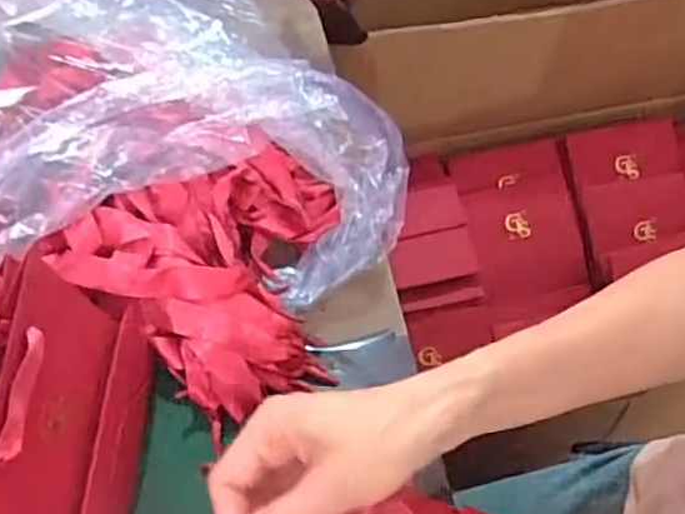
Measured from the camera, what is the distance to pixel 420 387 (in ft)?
1.180

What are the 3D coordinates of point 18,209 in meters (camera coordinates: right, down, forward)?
(-0.198, -0.028, 0.454)

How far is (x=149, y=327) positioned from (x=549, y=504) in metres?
0.296

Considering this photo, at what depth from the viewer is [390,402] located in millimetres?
356

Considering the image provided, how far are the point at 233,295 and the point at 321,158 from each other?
116mm

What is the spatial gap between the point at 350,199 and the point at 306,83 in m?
0.080

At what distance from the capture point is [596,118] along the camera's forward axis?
0.914 metres

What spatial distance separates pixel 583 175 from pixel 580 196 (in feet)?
0.091

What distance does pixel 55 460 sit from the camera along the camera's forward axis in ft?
1.180

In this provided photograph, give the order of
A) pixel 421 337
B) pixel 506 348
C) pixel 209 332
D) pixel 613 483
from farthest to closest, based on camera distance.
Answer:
1. pixel 421 337
2. pixel 613 483
3. pixel 209 332
4. pixel 506 348

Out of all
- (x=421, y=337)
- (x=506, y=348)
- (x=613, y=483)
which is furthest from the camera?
(x=421, y=337)

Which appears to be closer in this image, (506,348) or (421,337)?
(506,348)

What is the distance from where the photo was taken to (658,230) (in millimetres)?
857

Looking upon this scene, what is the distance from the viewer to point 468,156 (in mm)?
904

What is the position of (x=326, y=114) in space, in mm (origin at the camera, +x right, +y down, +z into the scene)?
(-10, -93, 493)

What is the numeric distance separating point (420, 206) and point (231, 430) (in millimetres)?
456

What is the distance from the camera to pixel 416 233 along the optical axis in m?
0.833

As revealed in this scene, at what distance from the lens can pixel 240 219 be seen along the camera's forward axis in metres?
0.499

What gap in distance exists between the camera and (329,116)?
494 millimetres

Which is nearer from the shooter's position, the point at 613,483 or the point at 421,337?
the point at 613,483

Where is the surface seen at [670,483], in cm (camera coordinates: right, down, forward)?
(21.5, 14.9, 47.7)

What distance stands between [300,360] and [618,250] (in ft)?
1.722
